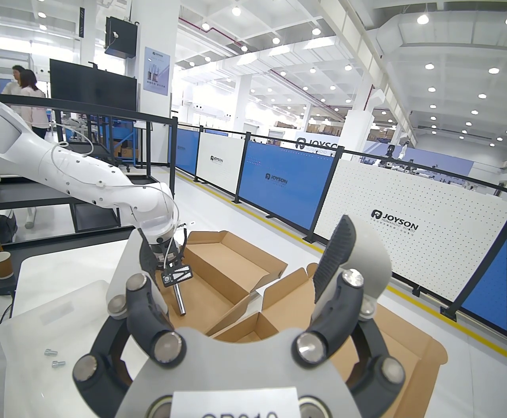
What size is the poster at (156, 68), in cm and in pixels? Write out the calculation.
Physical size ≈ 54.5 cm
Opposite edges: (155, 92), (157, 51)
Size in pixels = √((157 − 155)² + (92 − 51)²) = 41 px
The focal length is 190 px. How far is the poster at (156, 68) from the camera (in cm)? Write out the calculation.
Depth = focal length × physical size ÷ size in pixels = 190 × 54.5 ÷ 41 = 252.6 cm
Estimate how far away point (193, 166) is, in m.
3.664
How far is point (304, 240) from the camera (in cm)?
213.4
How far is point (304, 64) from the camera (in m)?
4.196
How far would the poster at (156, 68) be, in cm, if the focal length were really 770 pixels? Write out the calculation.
Depth = focal length × physical size ÷ size in pixels = 770 × 54.5 ÷ 41 = 1023.5 cm
